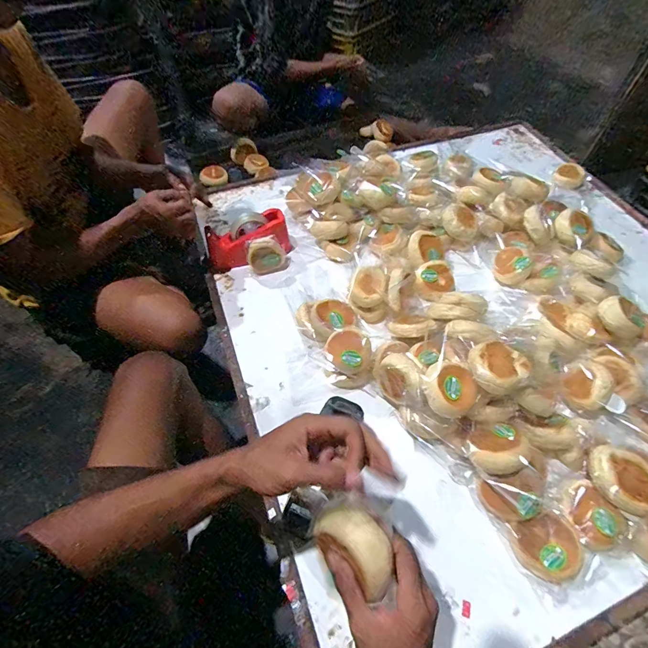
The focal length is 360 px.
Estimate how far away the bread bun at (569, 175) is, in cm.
110.7
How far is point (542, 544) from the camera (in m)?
0.528
